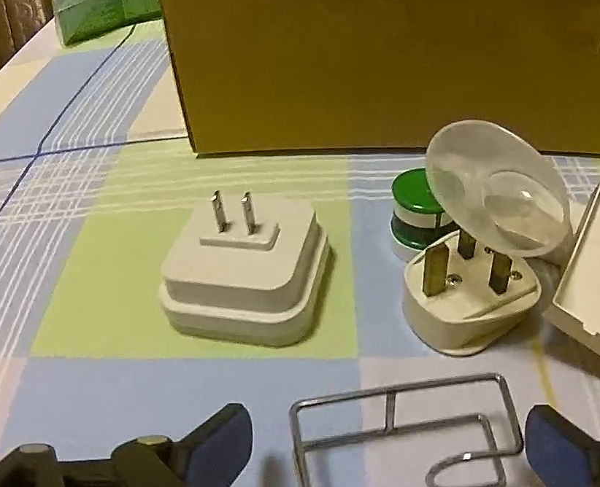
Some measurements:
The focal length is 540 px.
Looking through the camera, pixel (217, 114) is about 11.7 inches away.
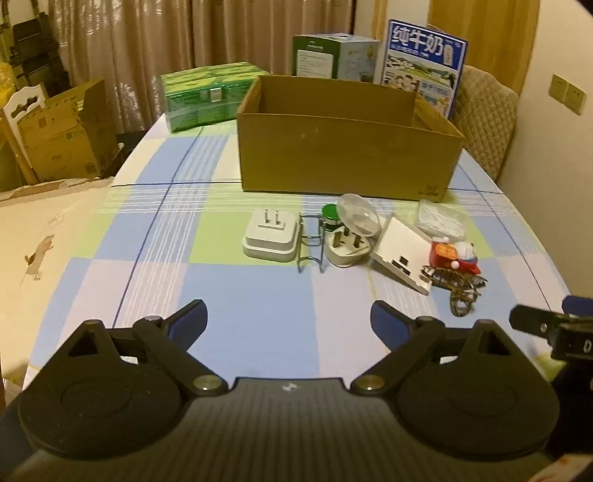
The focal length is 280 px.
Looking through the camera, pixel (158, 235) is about 13.8 inches away.
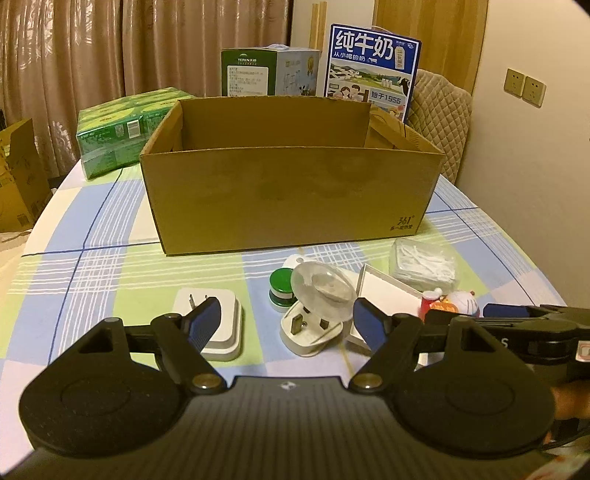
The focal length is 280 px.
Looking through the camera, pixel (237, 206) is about 10.8 inches away.
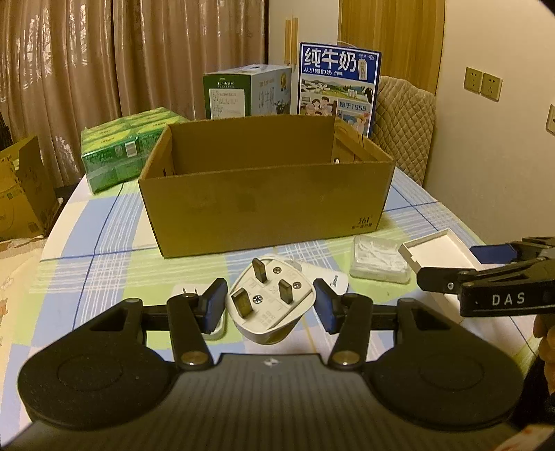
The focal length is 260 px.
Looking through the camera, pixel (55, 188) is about 52.4 inches away.
